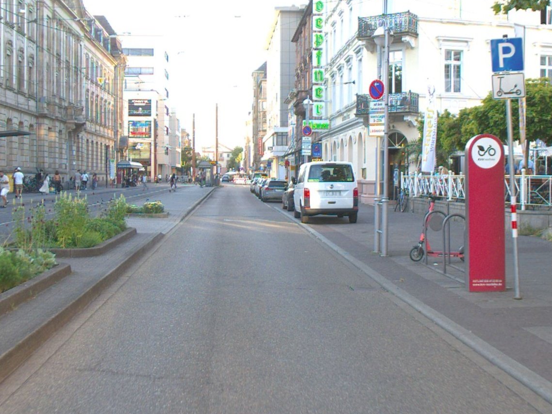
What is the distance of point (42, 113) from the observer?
221ft

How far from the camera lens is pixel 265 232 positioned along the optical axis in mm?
21041

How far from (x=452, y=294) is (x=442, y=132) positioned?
73.3 feet

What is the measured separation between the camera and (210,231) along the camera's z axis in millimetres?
21185

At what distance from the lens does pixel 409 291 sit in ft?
35.3

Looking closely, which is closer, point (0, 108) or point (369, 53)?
point (369, 53)

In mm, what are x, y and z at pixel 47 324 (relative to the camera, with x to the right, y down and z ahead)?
(-2107, 1029, 7199)

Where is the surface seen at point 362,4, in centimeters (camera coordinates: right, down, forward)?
(493, -1097, 4435)

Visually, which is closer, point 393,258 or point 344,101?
point 393,258

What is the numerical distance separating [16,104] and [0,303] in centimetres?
5573

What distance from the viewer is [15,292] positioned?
795cm

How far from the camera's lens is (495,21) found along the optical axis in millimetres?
41708

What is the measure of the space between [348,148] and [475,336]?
41.3 metres

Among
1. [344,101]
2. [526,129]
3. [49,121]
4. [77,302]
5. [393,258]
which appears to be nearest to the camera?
[77,302]

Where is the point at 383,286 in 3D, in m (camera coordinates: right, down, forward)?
(1.57, 1.10, 11.51)

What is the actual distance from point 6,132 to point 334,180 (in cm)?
3468

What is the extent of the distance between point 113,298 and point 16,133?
162 feet

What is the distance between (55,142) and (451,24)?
42.4 meters

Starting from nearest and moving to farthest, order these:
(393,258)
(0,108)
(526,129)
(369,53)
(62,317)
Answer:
(62,317) → (393,258) → (526,129) → (369,53) → (0,108)

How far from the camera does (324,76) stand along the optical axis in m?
56.3

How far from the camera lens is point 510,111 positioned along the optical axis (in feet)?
72.3

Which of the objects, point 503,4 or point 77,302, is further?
point 503,4

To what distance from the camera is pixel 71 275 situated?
10.3 m
